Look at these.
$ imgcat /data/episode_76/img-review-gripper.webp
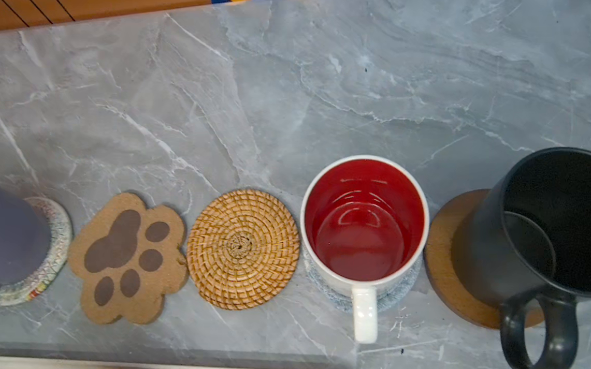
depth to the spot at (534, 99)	34.5 cm
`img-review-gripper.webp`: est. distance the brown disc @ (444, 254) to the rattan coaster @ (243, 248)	17.5 cm
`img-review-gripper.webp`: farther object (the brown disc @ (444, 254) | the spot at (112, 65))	the spot at (112, 65)
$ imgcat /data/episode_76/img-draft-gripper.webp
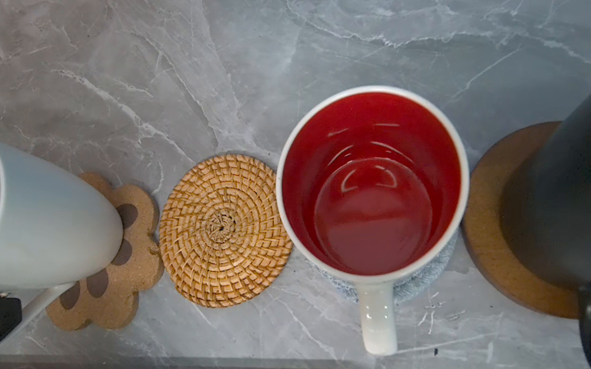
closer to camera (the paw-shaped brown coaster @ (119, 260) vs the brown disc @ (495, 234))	the brown disc
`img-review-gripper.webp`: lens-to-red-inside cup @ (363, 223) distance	30.6 cm
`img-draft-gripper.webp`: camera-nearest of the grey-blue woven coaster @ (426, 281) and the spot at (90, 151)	the grey-blue woven coaster @ (426, 281)
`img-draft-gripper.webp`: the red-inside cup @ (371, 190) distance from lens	23.1 cm
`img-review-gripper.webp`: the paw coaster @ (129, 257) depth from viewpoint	32.9 cm
